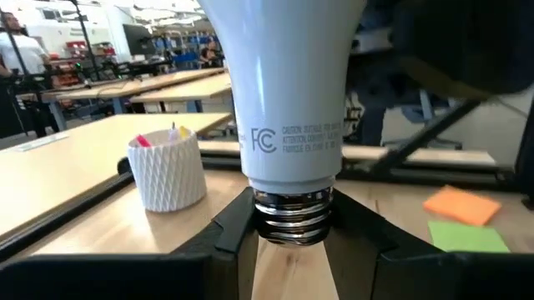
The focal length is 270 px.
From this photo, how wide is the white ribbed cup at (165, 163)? about 112 millimetres
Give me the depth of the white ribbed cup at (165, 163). about 433 millimetres
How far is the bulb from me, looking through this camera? about 70 millimetres
